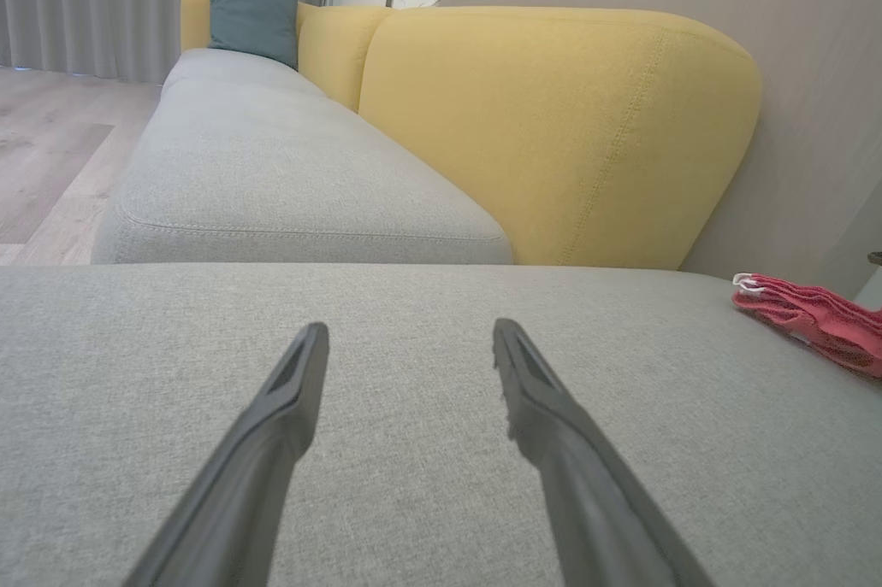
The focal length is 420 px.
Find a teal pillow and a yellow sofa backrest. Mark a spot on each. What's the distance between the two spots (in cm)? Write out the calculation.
Teal pillow: pixel (251, 15), depth ≈ 218.9 cm
Yellow sofa backrest: pixel (545, 133), depth ≈ 65.7 cm
Gap across the image ≈ 163.9 cm
Depth gap = 218.9 − 65.7 = 153.2 cm
Total distance = √(gap across the image² + depth gap²) = √(163.9² + 153.2²) = 224.4 cm
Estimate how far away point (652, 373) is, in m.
0.291
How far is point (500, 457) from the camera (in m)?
0.201
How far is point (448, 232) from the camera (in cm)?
60.0
